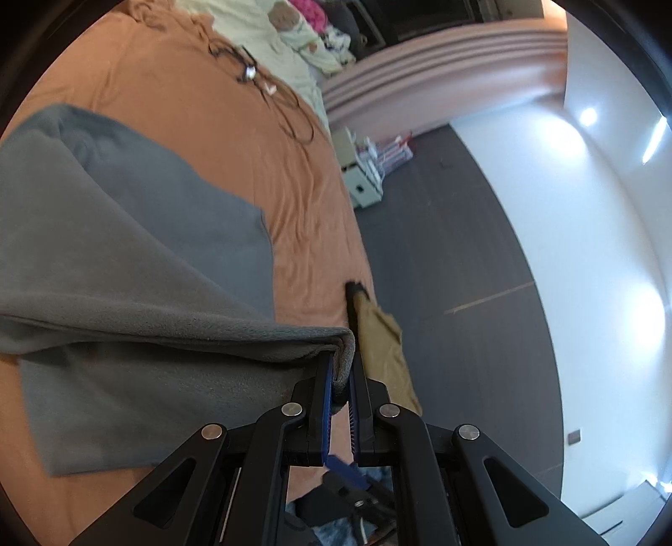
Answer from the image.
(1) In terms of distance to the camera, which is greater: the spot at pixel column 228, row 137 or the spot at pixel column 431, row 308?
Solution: the spot at pixel column 431, row 308
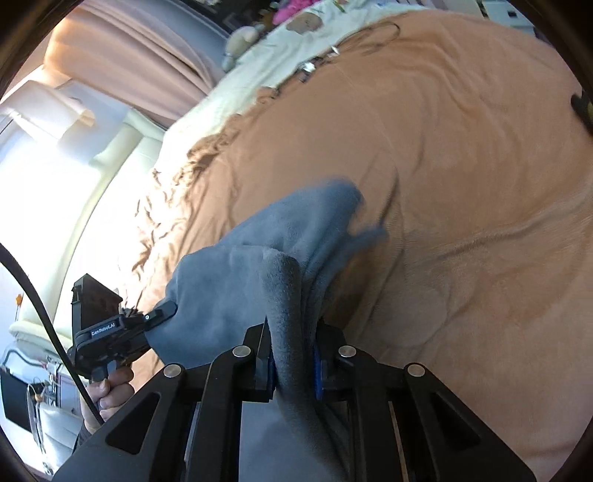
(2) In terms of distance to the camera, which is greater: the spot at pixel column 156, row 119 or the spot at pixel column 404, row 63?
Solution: the spot at pixel column 156, row 119
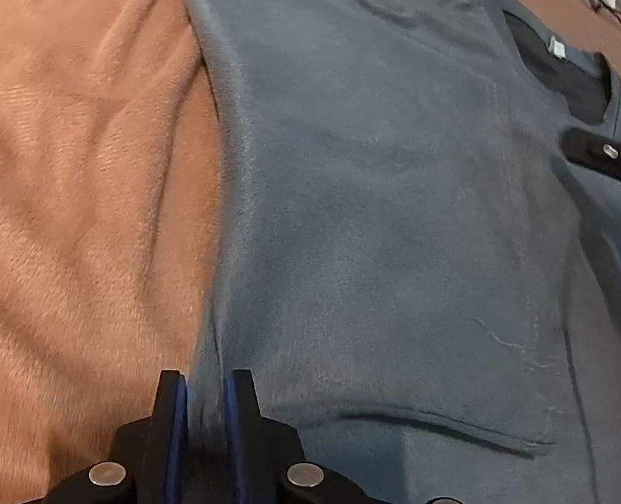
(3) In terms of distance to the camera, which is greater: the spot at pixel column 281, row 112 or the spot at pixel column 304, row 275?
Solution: the spot at pixel column 281, row 112
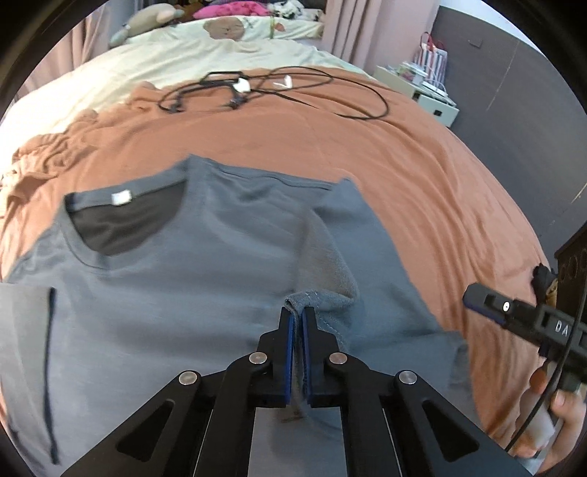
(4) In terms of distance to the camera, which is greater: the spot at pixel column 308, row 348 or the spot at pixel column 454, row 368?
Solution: the spot at pixel column 454, row 368
